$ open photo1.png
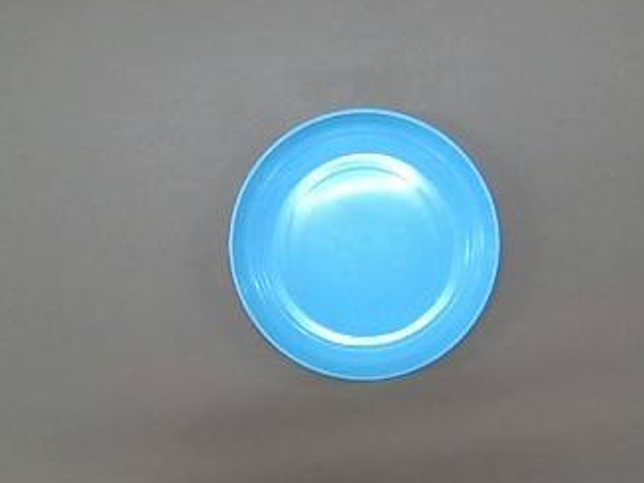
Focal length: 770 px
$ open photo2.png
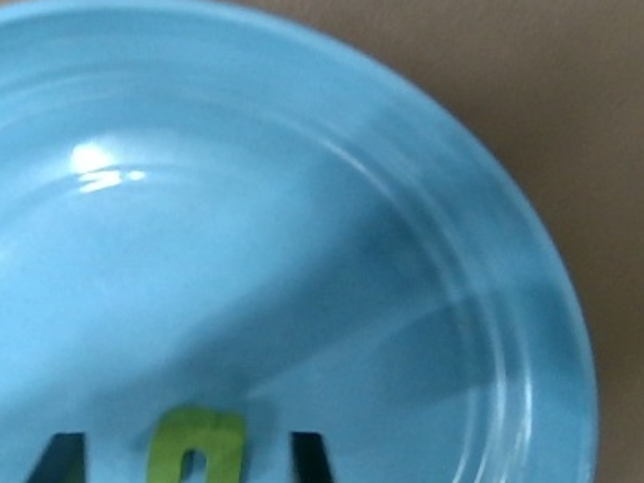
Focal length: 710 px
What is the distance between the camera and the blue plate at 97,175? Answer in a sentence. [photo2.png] The estimated depth of the blue plate at 97,175 from the camera is 15.4 centimeters.
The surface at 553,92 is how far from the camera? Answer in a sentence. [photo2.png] Looking through the camera, the surface at 553,92 is about 16.4 centimeters away.
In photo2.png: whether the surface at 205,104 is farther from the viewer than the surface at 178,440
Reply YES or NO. NO.
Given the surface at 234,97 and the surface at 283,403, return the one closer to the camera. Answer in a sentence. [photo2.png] Looking at the surface at 234,97 and the surface at 283,403, the camera sits closer to the surface at 234,97.
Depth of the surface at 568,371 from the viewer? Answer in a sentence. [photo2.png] Along the camera's viewing axis, the surface at 568,371 is 15.6 centimeters out.
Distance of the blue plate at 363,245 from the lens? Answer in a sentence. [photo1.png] The photo places the blue plate at 363,245 at a depth of 57.7 centimeters.
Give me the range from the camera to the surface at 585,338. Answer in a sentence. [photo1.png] Looking through the camera, the surface at 585,338 is about 58.2 centimeters away.
